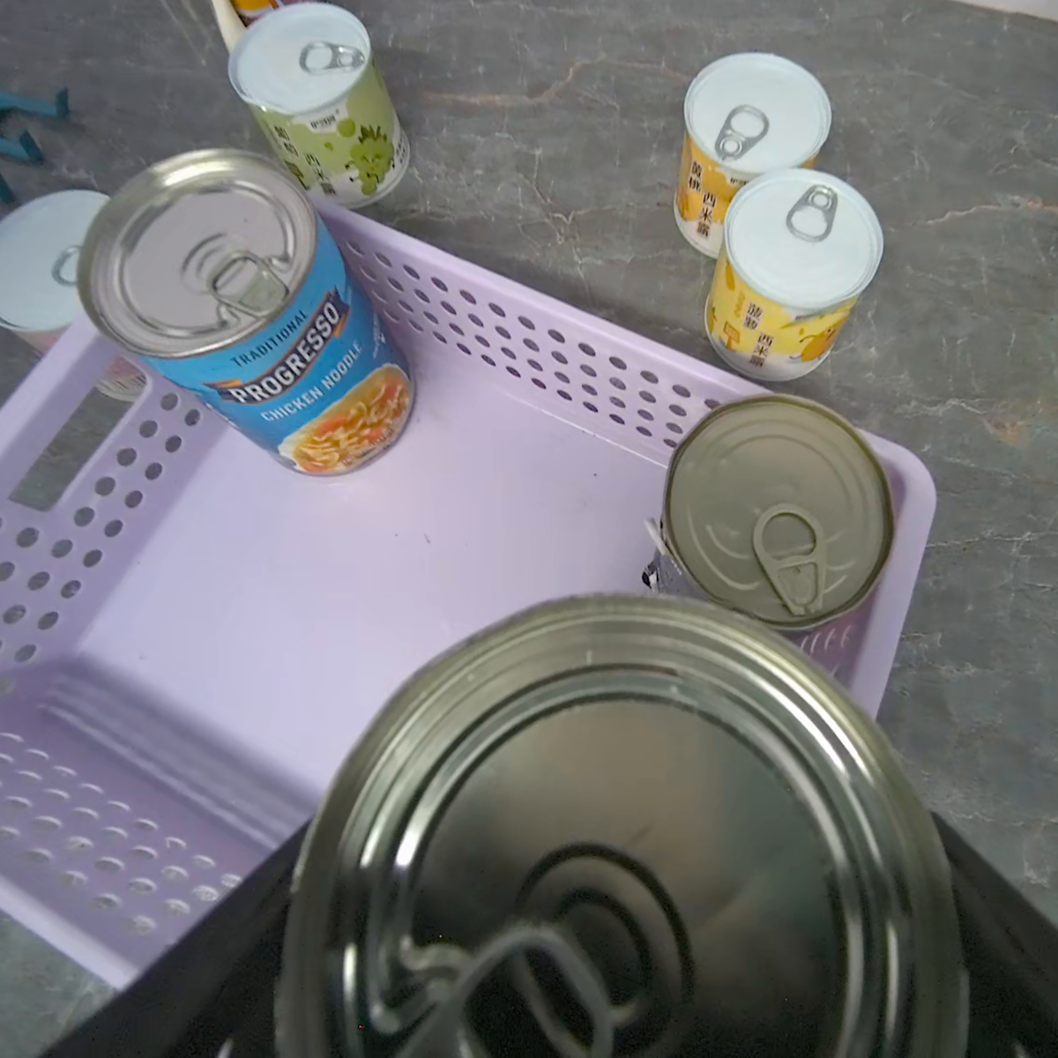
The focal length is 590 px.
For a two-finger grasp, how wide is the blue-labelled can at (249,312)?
2.9 inches
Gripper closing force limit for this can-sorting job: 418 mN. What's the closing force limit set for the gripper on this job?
418 mN
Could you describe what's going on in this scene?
A light purple plastic basket with perforated sides sits on a grey, marble-patterned surface, with metal cans standing in it. Several smaller cans with pale lids and colourful labels stand around it. A large pull-tab can lid fills the lower part of the view, close to the camera.
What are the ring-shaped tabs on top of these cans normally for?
They are pulled up and back to open the can without a can opener.
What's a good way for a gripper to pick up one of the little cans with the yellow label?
Grip its sides, keeping clear of the pull tab.
